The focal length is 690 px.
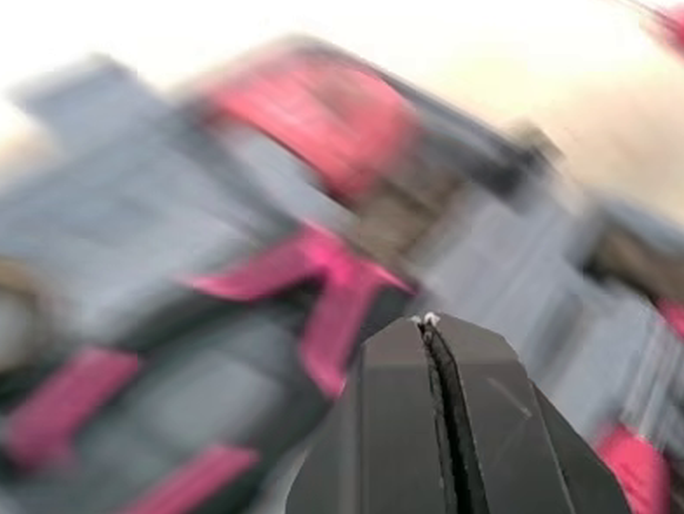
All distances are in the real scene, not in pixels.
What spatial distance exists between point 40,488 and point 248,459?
3.9 cm

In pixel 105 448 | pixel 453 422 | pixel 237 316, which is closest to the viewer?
pixel 453 422

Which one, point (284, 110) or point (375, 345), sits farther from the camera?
point (284, 110)

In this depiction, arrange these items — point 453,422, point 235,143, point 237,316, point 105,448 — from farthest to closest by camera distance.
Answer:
point 235,143 → point 237,316 → point 105,448 → point 453,422

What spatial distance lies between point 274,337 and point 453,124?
0.113m

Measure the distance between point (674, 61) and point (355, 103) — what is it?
8.21 inches

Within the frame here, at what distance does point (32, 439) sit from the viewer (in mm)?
134

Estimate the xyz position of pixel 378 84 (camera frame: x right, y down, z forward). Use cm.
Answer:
(1.4, -6.1, 24.5)

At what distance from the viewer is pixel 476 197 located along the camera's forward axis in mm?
207

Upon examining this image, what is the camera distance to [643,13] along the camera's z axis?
38.3 cm

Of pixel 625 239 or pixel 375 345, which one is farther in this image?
pixel 625 239

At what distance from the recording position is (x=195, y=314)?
0.161m

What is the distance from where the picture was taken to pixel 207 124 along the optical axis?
216 millimetres

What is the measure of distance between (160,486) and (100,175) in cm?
9.6

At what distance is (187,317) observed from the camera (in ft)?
0.524

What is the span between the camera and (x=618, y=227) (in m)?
0.215

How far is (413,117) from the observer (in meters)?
0.236

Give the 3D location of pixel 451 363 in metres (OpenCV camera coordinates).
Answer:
(0.013, 0.012, 0.078)

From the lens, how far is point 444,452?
6.5 cm

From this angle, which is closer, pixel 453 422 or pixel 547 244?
pixel 453 422

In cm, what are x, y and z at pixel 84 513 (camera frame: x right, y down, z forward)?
(-4.8, 4.8, 12.8)

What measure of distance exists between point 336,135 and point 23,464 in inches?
5.19

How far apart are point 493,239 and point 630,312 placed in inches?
1.68
